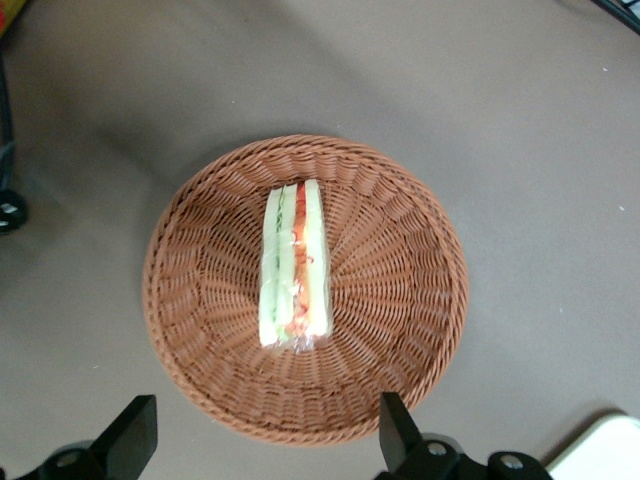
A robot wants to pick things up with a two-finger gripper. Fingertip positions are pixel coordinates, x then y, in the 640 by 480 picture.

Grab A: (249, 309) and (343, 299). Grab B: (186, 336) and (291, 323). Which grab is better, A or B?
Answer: A

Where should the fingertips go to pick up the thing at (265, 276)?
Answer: [[242, 293], [346, 278]]

